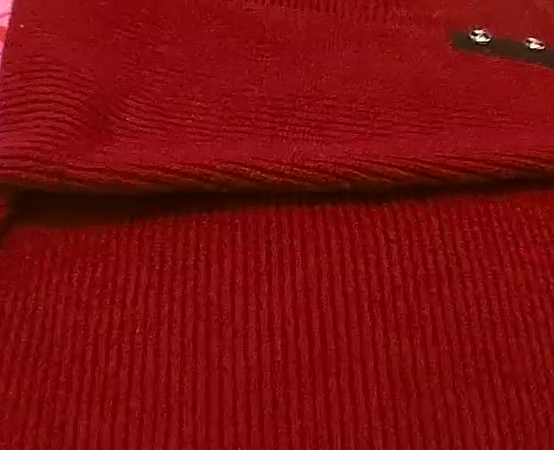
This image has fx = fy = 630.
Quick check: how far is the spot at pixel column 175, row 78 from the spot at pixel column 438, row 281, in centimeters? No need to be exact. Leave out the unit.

17

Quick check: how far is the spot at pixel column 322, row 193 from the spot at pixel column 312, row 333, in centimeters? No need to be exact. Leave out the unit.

7

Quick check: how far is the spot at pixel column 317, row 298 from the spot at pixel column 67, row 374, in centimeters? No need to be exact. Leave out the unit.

10

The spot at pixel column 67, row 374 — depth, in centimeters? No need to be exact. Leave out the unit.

23

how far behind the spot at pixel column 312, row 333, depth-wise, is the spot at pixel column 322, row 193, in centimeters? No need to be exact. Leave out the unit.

4

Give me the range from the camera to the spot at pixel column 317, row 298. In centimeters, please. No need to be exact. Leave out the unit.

25

